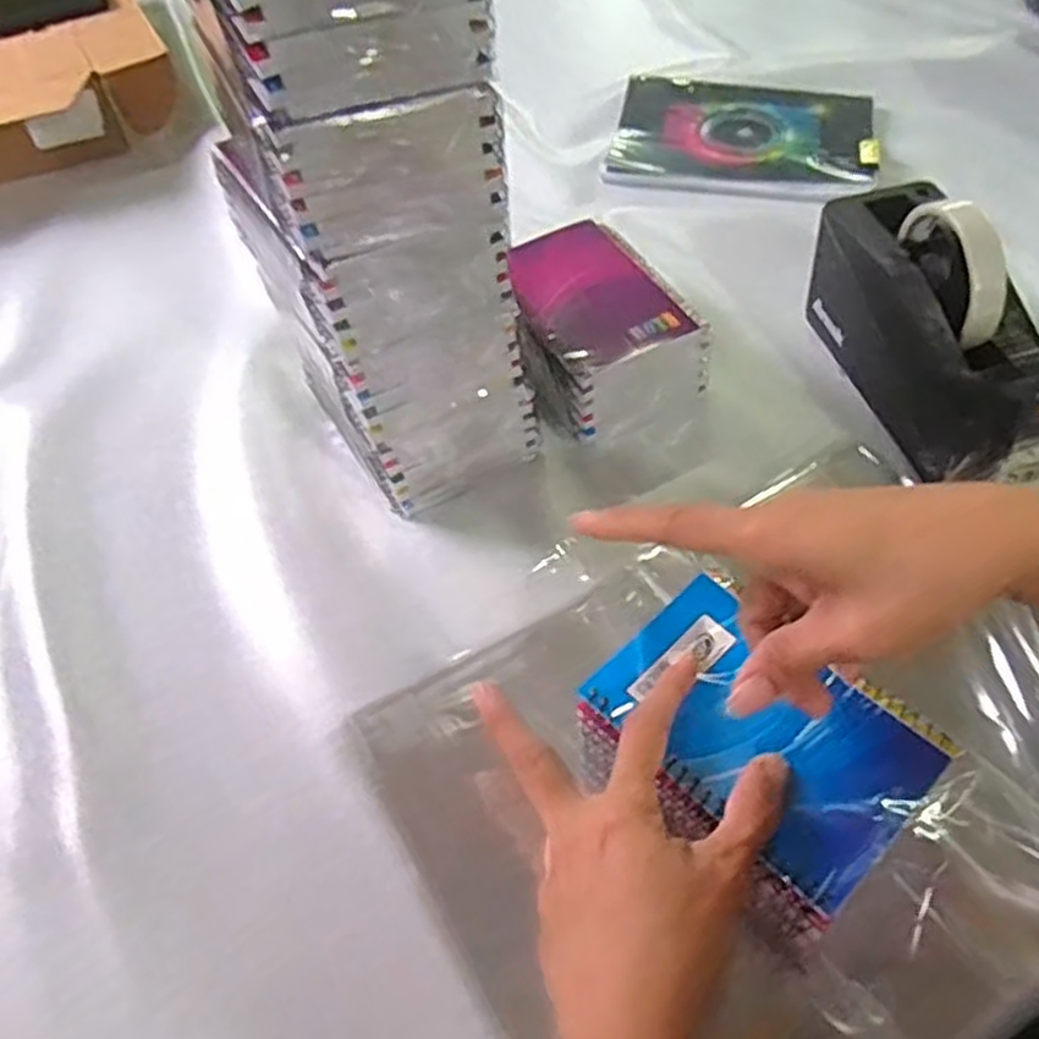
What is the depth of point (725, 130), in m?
0.742
